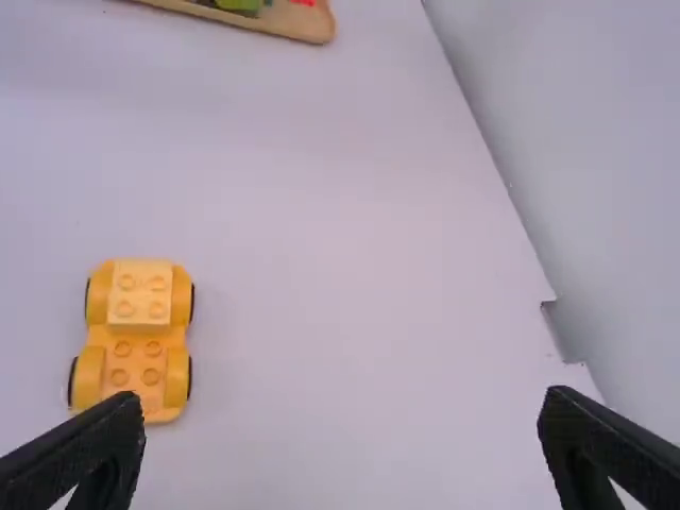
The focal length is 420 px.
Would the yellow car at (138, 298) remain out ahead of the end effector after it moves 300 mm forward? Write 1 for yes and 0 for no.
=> 0
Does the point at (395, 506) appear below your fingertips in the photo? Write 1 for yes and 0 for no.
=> 1
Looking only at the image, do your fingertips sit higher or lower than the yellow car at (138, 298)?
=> lower
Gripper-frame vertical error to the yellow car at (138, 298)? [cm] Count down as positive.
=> 4.7
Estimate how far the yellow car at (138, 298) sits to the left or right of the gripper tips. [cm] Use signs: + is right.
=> -11.4
